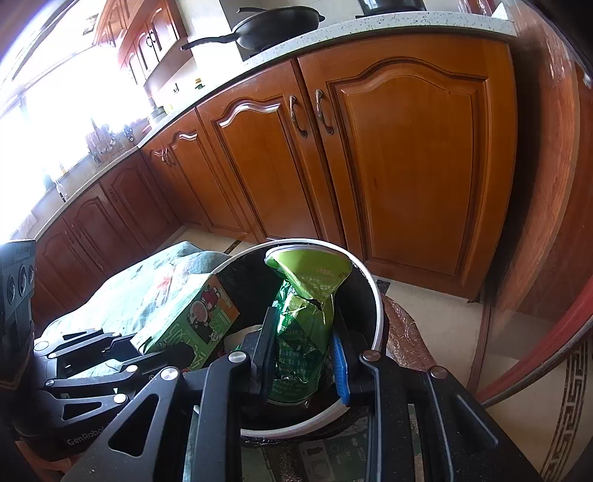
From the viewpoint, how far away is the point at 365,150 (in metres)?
0.445

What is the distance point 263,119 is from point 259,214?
15.46 inches

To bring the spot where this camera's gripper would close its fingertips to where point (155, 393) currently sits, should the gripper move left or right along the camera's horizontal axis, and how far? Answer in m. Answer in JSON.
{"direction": "left", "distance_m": 0.049}

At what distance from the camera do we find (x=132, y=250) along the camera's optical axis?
121.6cm

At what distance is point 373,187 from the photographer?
0.503m

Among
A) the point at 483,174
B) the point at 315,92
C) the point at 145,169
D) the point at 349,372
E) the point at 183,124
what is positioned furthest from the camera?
the point at 145,169

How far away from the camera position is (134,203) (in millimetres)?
1158

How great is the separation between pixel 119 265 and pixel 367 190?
1505mm

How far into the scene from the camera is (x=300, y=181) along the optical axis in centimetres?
61.7

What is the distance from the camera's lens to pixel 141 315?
26.0 centimetres

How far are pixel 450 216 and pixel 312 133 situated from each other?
36.8 cm

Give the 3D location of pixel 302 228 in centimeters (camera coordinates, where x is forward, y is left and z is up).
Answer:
(76.2, -0.6, 8.6)

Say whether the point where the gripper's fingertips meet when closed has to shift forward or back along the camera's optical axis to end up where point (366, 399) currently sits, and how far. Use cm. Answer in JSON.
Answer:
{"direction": "back", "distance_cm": 6.4}

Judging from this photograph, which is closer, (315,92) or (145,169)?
(315,92)

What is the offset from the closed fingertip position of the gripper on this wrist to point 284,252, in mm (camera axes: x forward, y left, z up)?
(-6, 10, 37)

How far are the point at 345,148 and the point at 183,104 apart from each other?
2.007 feet

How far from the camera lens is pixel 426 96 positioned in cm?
28.6

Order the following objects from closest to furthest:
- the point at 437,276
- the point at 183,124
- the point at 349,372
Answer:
the point at 349,372, the point at 437,276, the point at 183,124

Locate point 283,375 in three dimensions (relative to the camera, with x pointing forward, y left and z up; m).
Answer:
(0.100, 0.008, -0.059)

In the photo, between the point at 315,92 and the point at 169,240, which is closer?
the point at 315,92

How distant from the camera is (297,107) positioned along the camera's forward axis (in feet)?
1.459

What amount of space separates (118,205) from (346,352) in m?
1.556

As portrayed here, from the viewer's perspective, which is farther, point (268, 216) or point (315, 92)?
point (268, 216)

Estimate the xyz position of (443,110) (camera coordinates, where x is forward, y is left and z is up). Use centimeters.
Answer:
(28.5, -25.4, 25.4)

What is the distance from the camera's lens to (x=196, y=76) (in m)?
1.062

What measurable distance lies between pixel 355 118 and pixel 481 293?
2.113ft

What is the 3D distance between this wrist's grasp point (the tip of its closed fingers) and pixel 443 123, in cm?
41.4
